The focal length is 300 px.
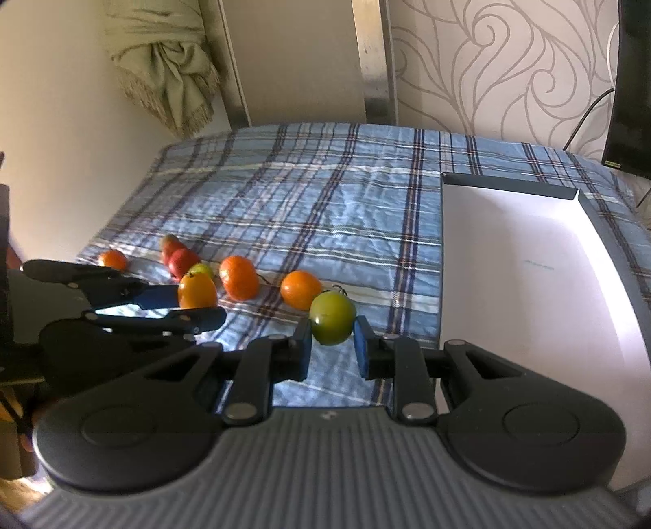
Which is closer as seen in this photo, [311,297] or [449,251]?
[311,297]

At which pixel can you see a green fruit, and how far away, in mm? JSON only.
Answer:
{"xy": [333, 318], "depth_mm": 137}

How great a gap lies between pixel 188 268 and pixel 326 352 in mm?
163

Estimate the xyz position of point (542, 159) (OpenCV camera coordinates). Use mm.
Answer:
(331, -142, 370)

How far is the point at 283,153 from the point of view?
1.553 feet

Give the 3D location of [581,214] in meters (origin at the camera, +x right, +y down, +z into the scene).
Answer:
(0.275, -0.039, 0.245)

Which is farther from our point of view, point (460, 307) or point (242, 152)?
point (242, 152)

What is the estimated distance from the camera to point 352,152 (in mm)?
448

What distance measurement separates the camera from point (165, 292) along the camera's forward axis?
20.2 centimetres

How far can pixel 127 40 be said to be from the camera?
39.3cm

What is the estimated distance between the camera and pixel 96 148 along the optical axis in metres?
0.475

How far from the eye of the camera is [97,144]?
0.474 m

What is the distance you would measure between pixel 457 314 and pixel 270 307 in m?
0.149

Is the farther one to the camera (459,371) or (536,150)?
(536,150)

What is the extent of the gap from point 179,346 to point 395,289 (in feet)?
0.561

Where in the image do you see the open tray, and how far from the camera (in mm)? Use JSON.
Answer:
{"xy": [508, 183], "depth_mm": 281}

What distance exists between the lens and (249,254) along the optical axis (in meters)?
0.304

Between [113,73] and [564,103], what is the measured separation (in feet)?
3.140

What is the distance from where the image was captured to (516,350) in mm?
174
